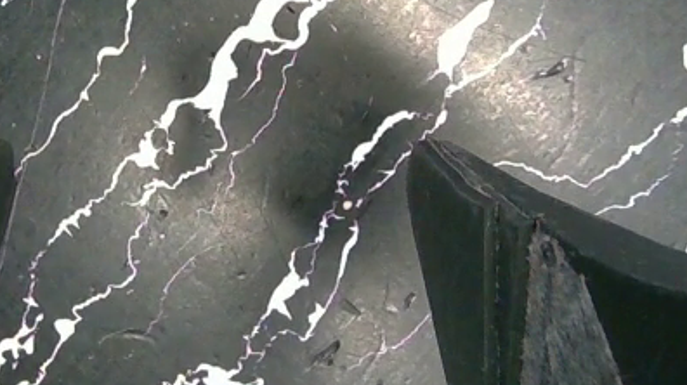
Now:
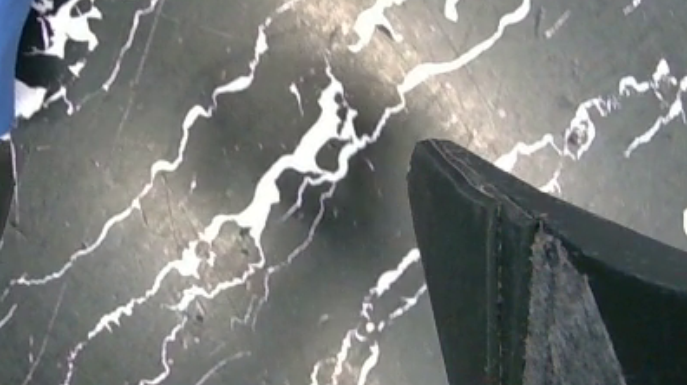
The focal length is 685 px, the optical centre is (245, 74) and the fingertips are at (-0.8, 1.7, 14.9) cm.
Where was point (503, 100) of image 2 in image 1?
out of view
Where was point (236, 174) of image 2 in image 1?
[189, 52]
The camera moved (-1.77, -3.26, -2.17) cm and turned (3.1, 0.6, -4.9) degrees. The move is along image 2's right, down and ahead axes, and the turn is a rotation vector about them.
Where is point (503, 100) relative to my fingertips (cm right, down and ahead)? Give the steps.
Match in image 1: out of view, so can't triangulate
Depth ≈ 23.5 cm
Right of the camera = (x - centre x) · depth / focal length = (503 - 245) · 23.5 / 685 = 8.9 cm
Down from the camera = (y - centre y) · depth / focal length = (100 - 74) · 23.5 / 685 = 0.9 cm
From the fingertips = (right, down, depth) - fingertips = (8.9, 0.9, 23.5) - (-0.8, 1.7, 14.9) = (9.7, -0.8, 8.6) cm
Would closing now pinch that exact spot? no
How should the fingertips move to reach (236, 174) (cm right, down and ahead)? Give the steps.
Match in image 1: (189, 52)
Lens distortion: small
With the camera's turn undone = (189, 52) rotated by (-3.1, -0.6, 4.9) degrees = (182, 84)
Parallax in y = 84 - 174 = -90 px
Pixels from centre = 84 - 74 = 10 px
Depth = (focal length · move down - pixels from centre · move ahead) / parallax = (685 · (-3.26) - 10 · (-2.17)) / (-90) = (-2233.1 - (-21.7)) / (-90) = -2211.4 / (-90) = 24.6 cm
Right of the camera = (x - centre x) · depth / focal length = (236 - 245) · 24.6 / 685 = -0.3 cm
Down from the camera = (y - centre y) · depth / focal length = (174 - 74) · 24.6 / 685 = 3.6 cm
From the fingertips = (right, down, depth) - fingertips = (-0.3, 3.6, 24.6) - (-0.8, 1.7, 14.9) = (0.5, 1.9, 9.7) cm
Would closing now pinch that exact spot? no
